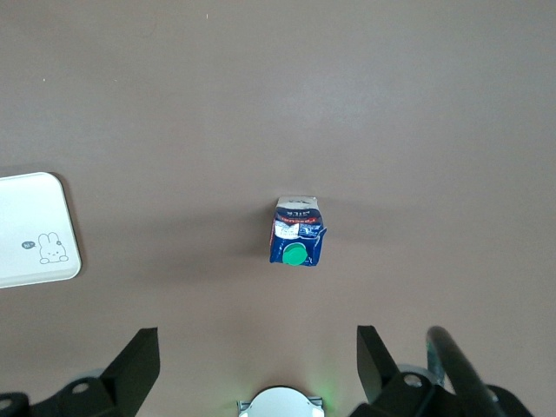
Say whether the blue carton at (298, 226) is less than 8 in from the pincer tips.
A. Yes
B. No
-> B.
